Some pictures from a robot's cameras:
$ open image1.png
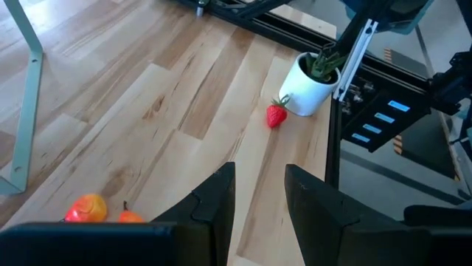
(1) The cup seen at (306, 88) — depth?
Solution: about 0.36 meters
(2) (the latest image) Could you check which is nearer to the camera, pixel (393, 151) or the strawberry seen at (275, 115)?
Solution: the strawberry seen at (275, 115)
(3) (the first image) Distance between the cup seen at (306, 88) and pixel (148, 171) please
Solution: about 0.25 meters
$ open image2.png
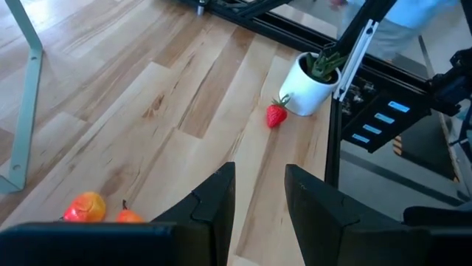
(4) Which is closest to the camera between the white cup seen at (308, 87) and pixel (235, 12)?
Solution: the white cup seen at (308, 87)
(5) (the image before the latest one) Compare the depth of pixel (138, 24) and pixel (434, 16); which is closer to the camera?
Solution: pixel (138, 24)
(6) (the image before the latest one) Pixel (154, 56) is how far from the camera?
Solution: about 0.40 meters
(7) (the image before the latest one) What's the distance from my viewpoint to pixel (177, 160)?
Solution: about 0.30 meters
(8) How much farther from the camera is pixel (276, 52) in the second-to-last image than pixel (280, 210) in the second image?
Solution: 0.19 meters
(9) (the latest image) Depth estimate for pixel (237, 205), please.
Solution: about 0.29 meters
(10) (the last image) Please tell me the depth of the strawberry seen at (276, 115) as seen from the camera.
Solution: about 0.36 meters
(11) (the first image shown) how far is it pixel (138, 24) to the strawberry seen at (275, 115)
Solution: about 0.31 meters
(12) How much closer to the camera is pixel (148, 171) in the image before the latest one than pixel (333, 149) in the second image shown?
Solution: 0.09 meters
